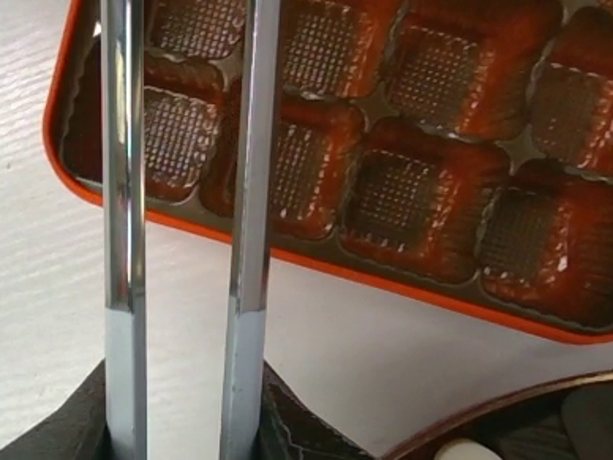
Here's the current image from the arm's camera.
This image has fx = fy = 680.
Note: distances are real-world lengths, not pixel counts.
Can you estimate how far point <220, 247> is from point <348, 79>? 0.074 meters.
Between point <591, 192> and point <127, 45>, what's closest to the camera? Point <127, 45>.
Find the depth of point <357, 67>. 0.226 meters.
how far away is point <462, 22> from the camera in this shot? 0.223 meters.
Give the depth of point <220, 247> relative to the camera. 0.251 meters.
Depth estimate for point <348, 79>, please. 0.228 meters.
